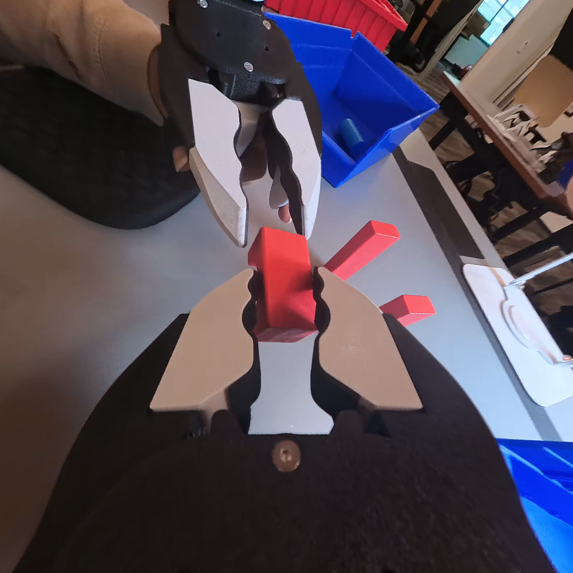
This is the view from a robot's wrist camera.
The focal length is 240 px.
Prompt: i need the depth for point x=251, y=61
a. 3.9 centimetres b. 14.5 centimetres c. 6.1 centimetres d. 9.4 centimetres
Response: b.

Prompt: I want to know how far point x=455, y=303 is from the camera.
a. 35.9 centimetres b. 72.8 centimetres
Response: a.

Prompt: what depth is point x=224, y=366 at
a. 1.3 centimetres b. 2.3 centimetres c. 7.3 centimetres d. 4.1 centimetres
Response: c.

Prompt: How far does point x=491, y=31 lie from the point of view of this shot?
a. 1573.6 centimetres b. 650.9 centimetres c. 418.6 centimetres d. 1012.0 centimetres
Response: c.

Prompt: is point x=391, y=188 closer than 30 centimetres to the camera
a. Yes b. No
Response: b.

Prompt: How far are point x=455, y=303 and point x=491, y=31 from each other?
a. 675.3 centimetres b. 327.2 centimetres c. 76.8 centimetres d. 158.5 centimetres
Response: a.

